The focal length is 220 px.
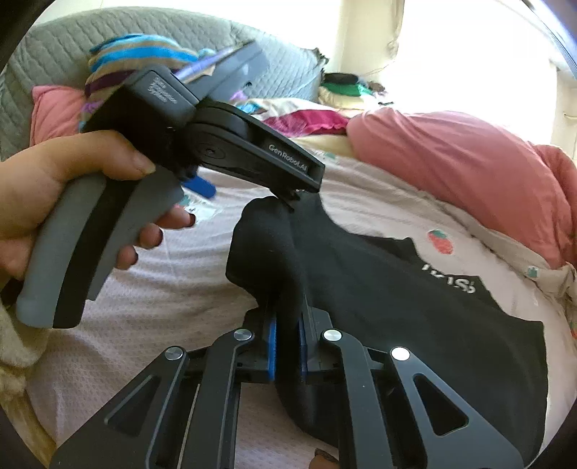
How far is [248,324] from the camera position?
0.09m

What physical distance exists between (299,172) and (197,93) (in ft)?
0.23

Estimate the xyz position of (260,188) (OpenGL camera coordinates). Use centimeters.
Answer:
(-4.2, 7.9, -35.6)

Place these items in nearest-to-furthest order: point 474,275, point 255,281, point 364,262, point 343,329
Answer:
1. point 255,281
2. point 343,329
3. point 364,262
4. point 474,275

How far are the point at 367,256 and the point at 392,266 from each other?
0.03 metres

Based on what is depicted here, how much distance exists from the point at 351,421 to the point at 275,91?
4.724ft

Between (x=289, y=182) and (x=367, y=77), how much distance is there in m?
2.82

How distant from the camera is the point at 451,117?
371mm

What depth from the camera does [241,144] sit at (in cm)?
9.5

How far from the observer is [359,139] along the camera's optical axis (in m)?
0.55

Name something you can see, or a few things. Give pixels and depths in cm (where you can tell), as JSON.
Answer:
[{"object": "bright window", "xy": [468, 54]}, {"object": "grey quilted headboard", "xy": [66, 57]}, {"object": "black garment", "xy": [396, 307], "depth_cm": 17.4}]

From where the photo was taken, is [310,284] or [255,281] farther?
[310,284]

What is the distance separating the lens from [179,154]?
9.2 cm

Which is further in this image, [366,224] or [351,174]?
[351,174]

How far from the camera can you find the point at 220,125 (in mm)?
86

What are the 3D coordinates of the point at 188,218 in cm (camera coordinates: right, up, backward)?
(-6.2, 1.2, -13.1)

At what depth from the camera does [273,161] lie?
0.11 m

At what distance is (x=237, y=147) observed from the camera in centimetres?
9.5
